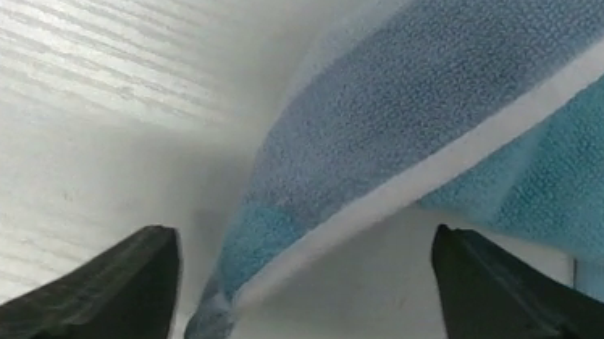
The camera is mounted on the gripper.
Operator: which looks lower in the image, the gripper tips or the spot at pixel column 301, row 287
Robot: the spot at pixel column 301, row 287
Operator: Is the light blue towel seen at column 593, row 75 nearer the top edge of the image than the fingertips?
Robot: yes
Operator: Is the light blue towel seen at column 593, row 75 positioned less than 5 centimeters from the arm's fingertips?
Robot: no
